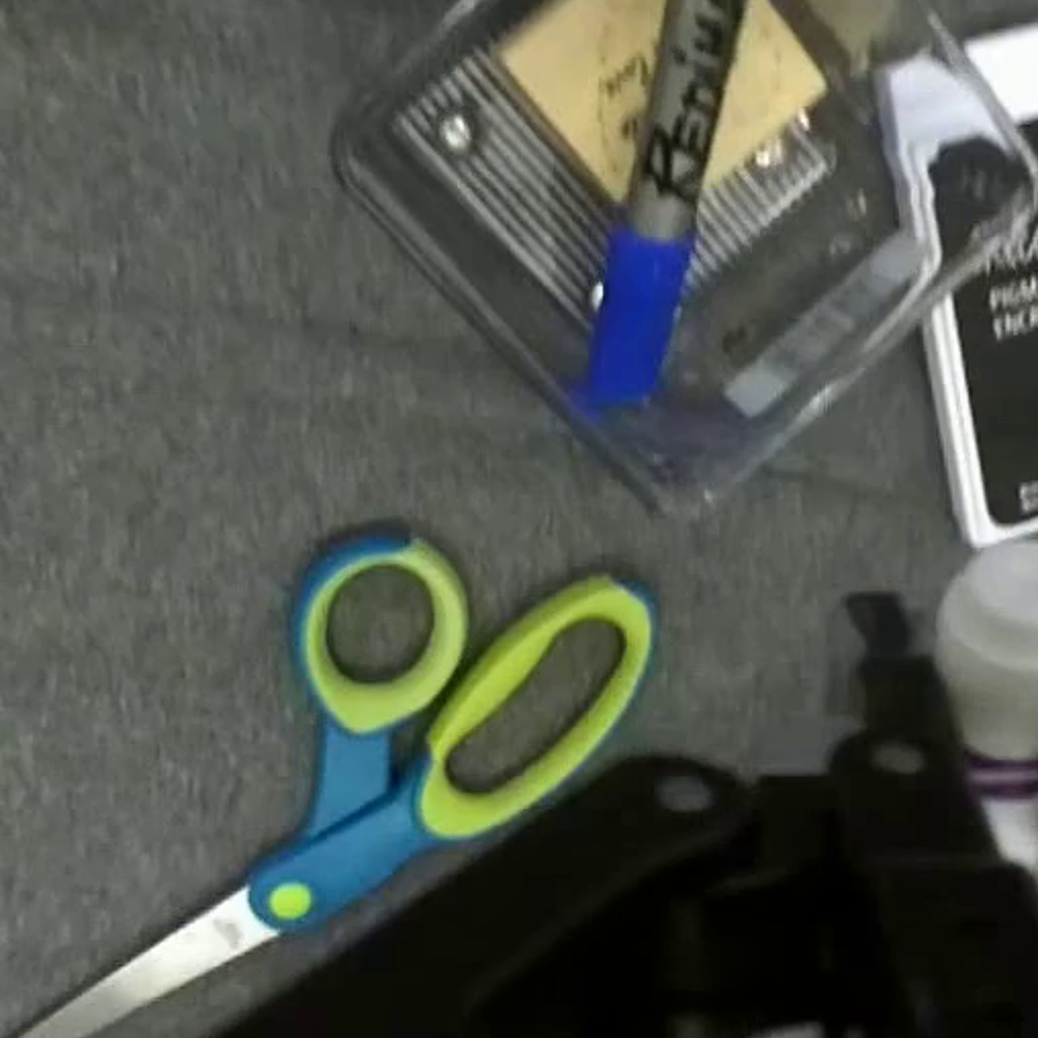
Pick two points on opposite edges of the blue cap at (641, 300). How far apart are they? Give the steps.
True size: about 3.6 cm
Edge pixels: (623, 403), (652, 240)
Size in the image = sqrt((652 - 623)^2 + (403 - 240)^2) = 166 px
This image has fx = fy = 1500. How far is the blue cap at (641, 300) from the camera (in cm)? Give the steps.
Depth = focal length * true size / size in the image = 1500 * 3.6 / 166 = 32.5 cm
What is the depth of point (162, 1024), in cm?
38.0
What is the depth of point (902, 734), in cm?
13.2
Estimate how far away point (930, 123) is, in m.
0.340
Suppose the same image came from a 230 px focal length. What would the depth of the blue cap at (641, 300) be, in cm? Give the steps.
Depth = focal length * true size / size in the image = 230 * 3.6 / 166 = 5.0 cm
